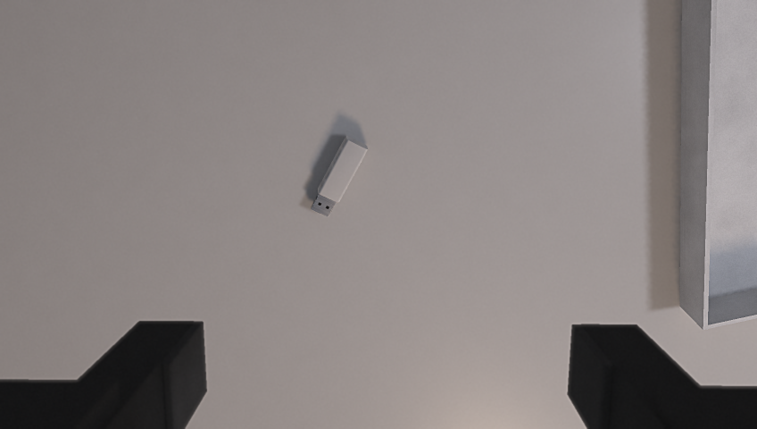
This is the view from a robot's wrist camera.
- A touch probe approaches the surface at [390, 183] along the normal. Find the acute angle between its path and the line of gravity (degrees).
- 0°
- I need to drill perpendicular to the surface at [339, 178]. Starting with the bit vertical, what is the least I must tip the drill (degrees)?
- 0°
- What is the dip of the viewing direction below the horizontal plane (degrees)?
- 66°
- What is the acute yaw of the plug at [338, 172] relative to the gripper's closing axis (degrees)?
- 62°
